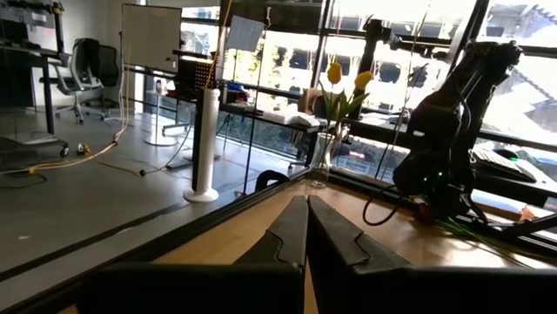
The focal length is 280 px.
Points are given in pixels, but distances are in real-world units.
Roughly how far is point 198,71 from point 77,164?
1477 millimetres

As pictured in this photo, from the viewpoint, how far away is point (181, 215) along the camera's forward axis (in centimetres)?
212.2

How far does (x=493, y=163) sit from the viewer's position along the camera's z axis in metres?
1.02

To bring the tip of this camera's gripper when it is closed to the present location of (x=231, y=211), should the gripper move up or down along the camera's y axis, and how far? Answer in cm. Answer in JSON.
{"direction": "down", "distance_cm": 8.2}

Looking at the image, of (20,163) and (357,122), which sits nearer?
(357,122)

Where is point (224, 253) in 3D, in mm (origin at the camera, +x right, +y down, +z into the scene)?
(-88, 145, 439)

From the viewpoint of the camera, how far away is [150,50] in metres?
3.54

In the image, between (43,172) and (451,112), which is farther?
(43,172)

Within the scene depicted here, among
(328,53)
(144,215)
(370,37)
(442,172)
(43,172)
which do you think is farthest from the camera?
(328,53)

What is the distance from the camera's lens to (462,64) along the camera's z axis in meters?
0.54

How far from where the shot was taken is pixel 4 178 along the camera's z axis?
2.20 m

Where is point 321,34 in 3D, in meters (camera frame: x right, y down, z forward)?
(0.489, -1.521, 3.407)

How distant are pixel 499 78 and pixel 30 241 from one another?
2.24 metres

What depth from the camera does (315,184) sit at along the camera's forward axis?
781 millimetres

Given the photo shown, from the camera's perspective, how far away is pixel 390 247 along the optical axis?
547mm

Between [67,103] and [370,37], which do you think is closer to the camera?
[370,37]

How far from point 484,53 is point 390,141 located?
0.57 meters

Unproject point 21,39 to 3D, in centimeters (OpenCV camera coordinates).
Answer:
(-236.7, -109.4, 254.4)

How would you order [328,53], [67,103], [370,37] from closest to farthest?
[370,37] < [328,53] < [67,103]

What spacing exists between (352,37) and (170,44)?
223.0cm

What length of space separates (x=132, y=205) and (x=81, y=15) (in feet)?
11.17

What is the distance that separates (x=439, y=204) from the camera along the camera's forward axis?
584mm

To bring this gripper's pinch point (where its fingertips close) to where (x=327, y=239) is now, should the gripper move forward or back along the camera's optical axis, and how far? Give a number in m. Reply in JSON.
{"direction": "back", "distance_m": 0.038}

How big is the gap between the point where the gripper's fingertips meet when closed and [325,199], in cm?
62.0

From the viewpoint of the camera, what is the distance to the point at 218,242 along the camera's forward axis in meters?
0.46

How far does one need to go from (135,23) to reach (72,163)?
2.01m

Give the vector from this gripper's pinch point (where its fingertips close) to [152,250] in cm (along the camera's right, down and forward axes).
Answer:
(-19.3, 11.0, 28.9)
